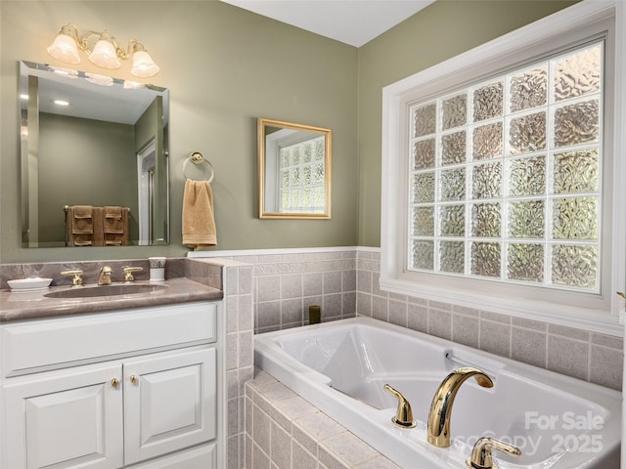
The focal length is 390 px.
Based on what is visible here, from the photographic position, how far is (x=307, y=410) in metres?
1.44

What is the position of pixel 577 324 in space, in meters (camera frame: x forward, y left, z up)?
(1.58, -1.08, -0.37)

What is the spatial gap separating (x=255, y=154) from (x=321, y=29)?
38.3 inches

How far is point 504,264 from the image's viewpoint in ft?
6.42

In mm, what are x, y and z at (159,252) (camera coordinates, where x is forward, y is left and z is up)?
(2074, 817, -97)

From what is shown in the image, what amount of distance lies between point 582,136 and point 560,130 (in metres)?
0.10

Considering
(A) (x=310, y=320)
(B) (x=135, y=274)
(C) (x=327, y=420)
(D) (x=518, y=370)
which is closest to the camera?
(C) (x=327, y=420)

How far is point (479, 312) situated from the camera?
6.43 feet

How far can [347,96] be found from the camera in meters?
2.76

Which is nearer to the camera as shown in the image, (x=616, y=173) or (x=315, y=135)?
(x=616, y=173)

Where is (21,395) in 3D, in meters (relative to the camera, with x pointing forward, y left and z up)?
(1.35, 1.01, -0.56)

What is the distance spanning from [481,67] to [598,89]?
0.58 metres

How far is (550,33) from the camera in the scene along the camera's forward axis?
1.68 meters

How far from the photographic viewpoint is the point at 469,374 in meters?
1.14

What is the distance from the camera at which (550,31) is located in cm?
168

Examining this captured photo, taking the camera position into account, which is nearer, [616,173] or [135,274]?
[616,173]

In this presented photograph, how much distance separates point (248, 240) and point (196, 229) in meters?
0.38

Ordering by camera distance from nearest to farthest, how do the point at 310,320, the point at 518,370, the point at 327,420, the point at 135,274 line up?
1. the point at 327,420
2. the point at 518,370
3. the point at 135,274
4. the point at 310,320

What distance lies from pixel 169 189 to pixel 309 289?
3.56ft

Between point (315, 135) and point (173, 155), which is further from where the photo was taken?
point (315, 135)

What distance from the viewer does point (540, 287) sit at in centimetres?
180

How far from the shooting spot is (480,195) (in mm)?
2062

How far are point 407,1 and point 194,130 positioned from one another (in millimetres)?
1418
